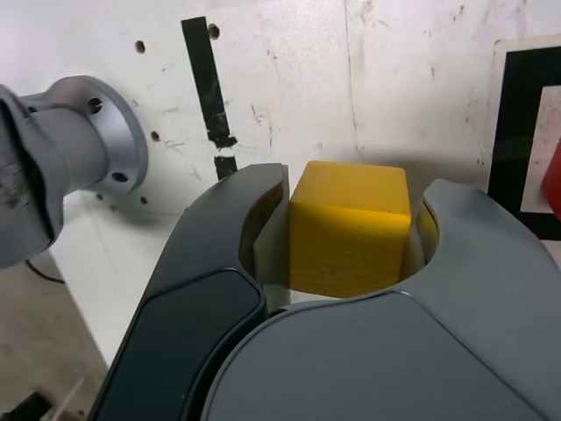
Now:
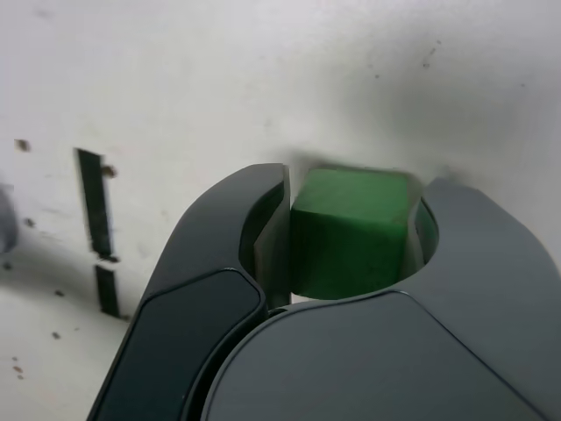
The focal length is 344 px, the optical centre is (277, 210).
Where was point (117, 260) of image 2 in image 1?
[235, 139]
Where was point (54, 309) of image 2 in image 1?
hidden
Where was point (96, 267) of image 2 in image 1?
[216, 160]
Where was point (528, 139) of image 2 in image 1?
out of view
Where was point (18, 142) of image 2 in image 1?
[137, 44]
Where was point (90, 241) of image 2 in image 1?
[206, 131]
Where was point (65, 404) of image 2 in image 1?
hidden
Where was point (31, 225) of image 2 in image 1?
[156, 139]
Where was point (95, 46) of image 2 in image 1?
out of view
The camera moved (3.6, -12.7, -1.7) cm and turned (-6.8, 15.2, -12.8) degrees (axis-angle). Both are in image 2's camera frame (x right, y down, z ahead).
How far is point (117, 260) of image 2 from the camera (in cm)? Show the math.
Same point in image 1: (235, 139)
Lens distortion: small
With the camera's turn undone = (235, 139) rotated by (6.8, -15.2, 12.8) degrees = (158, 70)
Shift in y = 70 - 260 = -190 px
Pixels from centre = 70 - 210 = -140 px
Depth = (focal length × move down - pixels from centre × move ahead) / shift = (344 × (-12.7) - (-140) × (-1.7)) / (-190) = (-4368.8 - 238) / (-190) = -4606.8 / (-190) = 24.2 cm
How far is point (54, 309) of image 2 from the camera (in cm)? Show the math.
Same point in image 1: hidden, so can't triangulate
Depth ≈ 29.9 cm
